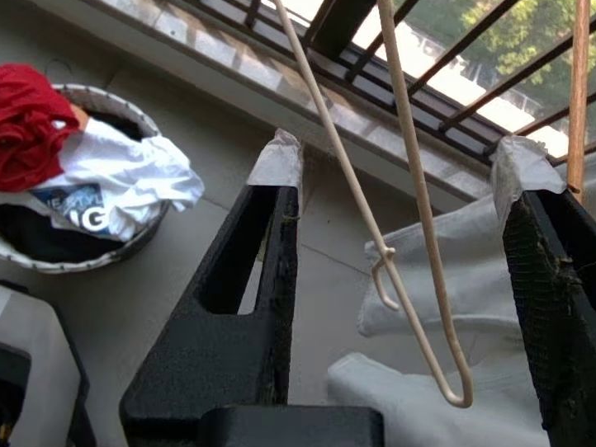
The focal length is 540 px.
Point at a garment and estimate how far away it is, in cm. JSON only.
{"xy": [11, 122], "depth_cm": 90.7}
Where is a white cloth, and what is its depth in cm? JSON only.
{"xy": [132, 171], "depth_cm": 100.4}
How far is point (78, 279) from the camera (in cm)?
124.9
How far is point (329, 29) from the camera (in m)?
1.140
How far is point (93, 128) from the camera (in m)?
1.017
